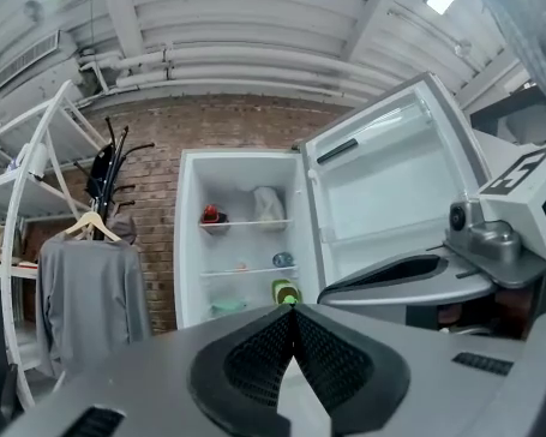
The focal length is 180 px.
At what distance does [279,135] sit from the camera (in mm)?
1424

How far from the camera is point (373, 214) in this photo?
41.5 cm

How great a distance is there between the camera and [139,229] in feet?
3.680

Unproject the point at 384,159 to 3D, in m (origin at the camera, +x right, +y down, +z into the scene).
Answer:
(0.283, -0.152, 0.395)

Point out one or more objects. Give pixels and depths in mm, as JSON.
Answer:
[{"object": "open fridge", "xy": [190, 245], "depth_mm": 611}]

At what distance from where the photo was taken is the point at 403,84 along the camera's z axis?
1.160 ft

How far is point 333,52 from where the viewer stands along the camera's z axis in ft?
4.430

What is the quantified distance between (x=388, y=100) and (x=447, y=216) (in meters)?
0.354

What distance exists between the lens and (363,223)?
0.438 m

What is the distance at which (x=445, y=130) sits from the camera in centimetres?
27.4

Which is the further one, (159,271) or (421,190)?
(159,271)

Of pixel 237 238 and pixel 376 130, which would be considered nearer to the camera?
pixel 376 130

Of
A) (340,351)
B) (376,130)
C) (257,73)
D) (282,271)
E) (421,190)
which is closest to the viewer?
(340,351)

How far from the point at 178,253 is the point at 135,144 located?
1.306 m

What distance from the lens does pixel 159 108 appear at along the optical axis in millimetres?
1369

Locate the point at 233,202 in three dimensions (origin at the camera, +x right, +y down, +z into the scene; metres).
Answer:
(-0.226, -0.092, 1.024)

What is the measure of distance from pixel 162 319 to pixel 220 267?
1.823 ft

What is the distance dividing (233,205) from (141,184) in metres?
0.781
